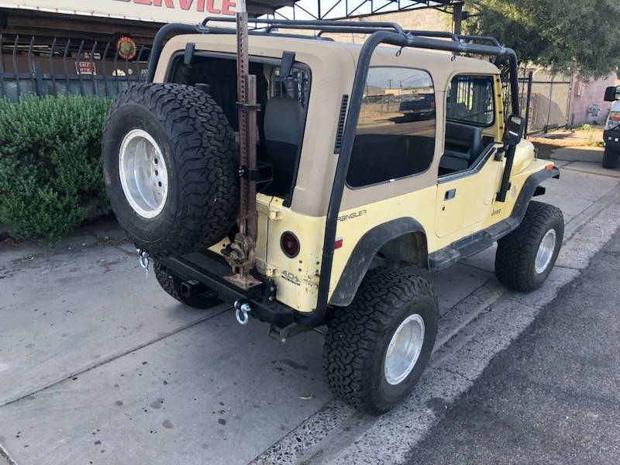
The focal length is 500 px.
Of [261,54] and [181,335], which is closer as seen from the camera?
[261,54]

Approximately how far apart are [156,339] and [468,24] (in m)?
10.4

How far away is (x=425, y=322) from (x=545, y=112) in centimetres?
1555

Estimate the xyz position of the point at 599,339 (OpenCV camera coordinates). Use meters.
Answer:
(2.30, 0.85, 4.00)

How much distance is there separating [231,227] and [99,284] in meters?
2.46

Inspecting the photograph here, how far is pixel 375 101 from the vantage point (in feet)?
9.02

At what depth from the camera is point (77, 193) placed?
5355 millimetres

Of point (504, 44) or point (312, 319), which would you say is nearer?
point (312, 319)

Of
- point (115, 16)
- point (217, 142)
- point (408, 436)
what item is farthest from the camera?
point (115, 16)

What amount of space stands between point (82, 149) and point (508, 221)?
417 centimetres

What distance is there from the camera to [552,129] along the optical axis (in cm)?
1708

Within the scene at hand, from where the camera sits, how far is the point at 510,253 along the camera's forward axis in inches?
179

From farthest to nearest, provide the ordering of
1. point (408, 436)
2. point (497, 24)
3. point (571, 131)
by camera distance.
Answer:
point (571, 131) → point (497, 24) → point (408, 436)

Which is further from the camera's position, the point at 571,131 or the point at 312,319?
the point at 571,131

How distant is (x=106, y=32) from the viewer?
925 centimetres

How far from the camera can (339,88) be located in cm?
246

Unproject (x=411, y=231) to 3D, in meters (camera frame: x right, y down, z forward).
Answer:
(0.61, -0.01, 3.01)

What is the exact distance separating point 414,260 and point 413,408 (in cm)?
94

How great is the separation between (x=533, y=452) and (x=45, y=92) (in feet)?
19.8

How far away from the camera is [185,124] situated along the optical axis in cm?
238

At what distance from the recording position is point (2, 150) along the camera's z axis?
15.5 ft

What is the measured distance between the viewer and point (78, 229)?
5.84 m

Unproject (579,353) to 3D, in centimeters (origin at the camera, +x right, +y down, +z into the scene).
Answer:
(202, 91, 379)
